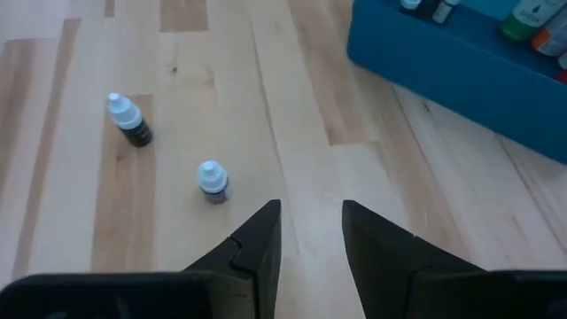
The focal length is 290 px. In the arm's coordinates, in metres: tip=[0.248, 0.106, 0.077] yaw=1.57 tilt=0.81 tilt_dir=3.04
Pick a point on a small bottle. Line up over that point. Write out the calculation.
Small bottle: pixel (125, 110)
Going straight down, the gripper lands at: (284, 250)
Offset right in the image ≈ -0.109 m
Offset up in the image ≈ 0.081 m
Image right, in the arm's axes = (cos(yaw), sin(yaw)) = (cos(1.57), sin(1.57)) = (0.001, 1.000)
Image up, in the arm's axes = (-sin(yaw), cos(yaw)) = (-1.000, 0.001)
Move = offset right · image right + offset up · image up = -0.109 · (0.001, 1.000) + 0.081 · (-1.000, 0.001) = (-0.081, -0.109) m
New position = tip + move = (0.248, 0.106) + (-0.081, -0.109) = (0.167, -0.003) m
Distance to move = √((-0.081)² + (-0.109)²) = 0.136 m
Lined up already (within 0.02 m)? 0.136 ≥ 0.02, so no
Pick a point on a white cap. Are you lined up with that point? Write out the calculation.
White cap: pixel (213, 177)
Going straight down, the gripper lands at: (284, 250)
Offset right in the image ≈ -0.047 m
Offset up in the image ≈ 0.036 m
Image right, in the arm's axes = (cos(yaw), sin(yaw)) = (cos(1.57), sin(1.57)) = (0.001, 1.000)
Image up, in the arm's axes = (-sin(yaw), cos(yaw)) = (-1.000, 0.001)
Move = offset right · image right + offset up · image up = -0.047 · (0.001, 1.000) + 0.036 · (-1.000, 0.001) = (-0.036, -0.047) m
New position = tip + move = (0.248, 0.106) + (-0.036, -0.047) = (0.212, 0.059) m
Distance to move = √((-0.036)² + (-0.047)²) = 0.059 m
Lined up (within 0.02 m)? 0.059 ≥ 0.02, so no
